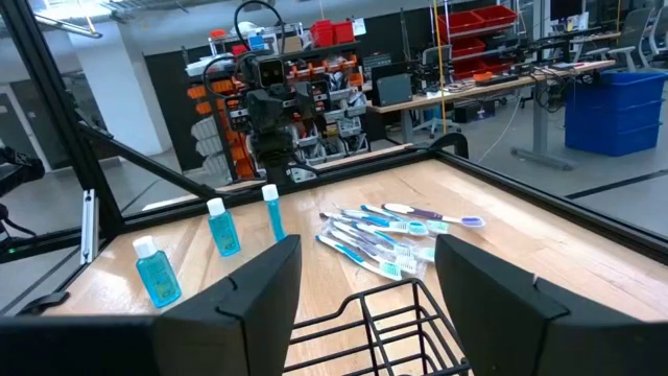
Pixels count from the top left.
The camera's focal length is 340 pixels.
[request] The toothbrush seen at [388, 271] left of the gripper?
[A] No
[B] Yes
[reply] [A] No
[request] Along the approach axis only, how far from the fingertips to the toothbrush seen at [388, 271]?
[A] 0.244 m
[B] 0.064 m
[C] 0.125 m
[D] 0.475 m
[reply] [A] 0.244 m
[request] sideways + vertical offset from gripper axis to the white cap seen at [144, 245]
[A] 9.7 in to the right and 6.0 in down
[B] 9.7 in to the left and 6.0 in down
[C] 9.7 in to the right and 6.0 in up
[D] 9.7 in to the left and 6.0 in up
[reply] [B] 9.7 in to the left and 6.0 in down
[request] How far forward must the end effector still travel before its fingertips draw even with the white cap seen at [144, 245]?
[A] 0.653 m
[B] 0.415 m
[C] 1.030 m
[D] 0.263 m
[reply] [D] 0.263 m
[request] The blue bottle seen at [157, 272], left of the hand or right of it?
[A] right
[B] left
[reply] [B] left
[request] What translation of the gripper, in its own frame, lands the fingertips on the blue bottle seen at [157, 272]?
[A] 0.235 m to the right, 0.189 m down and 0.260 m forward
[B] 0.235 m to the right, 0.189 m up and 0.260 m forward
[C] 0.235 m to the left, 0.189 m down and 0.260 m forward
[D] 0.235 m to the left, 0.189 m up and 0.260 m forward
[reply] [C] 0.235 m to the left, 0.189 m down and 0.260 m forward
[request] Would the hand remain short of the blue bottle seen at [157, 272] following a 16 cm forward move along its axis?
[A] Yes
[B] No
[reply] [A] Yes
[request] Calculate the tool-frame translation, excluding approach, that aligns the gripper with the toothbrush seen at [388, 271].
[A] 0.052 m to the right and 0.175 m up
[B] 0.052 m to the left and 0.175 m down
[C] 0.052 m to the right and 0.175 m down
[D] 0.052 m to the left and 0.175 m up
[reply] [C] 0.052 m to the right and 0.175 m down
